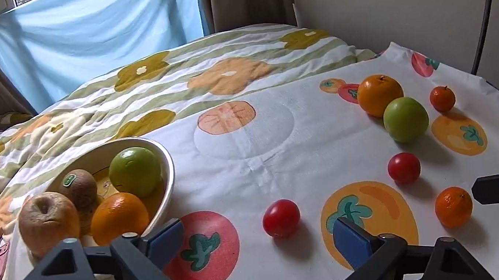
> how wide the red tomato is? In centimeters, please.
3.2 cm.
> Between the red tomato and the bowl, which is further from where the shot was taken?
The bowl.
